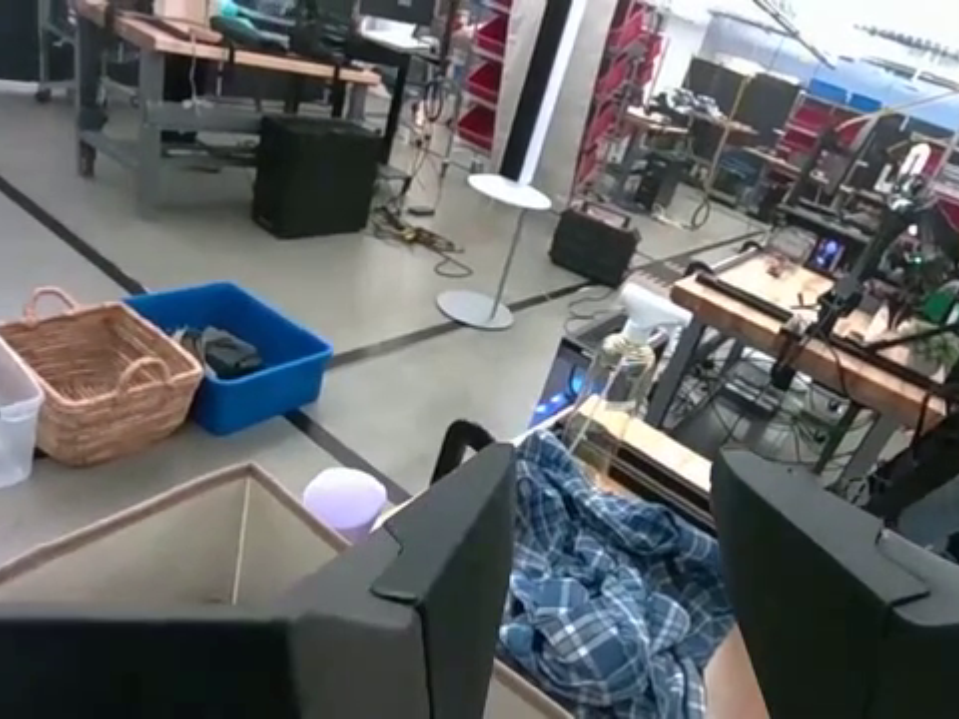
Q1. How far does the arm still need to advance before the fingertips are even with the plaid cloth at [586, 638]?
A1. 207 millimetres.

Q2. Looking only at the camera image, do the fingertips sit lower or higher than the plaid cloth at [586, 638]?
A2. Higher.

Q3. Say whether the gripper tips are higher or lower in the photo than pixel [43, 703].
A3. Higher.

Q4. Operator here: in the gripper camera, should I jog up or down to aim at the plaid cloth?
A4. Down.

